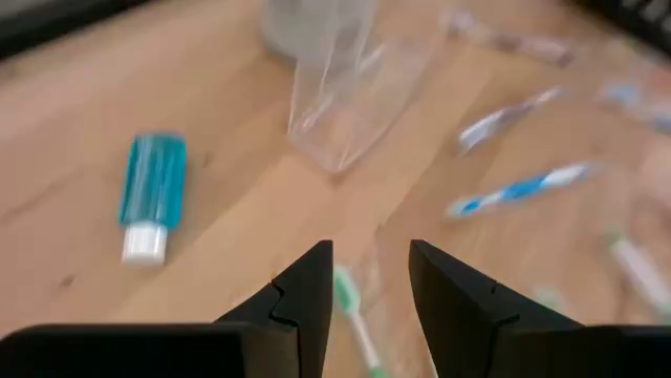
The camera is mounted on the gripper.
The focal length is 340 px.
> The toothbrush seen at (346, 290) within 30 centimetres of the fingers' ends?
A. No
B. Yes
B
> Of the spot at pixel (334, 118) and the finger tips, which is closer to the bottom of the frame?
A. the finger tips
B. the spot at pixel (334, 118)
A
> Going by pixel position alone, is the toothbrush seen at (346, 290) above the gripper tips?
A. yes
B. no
B
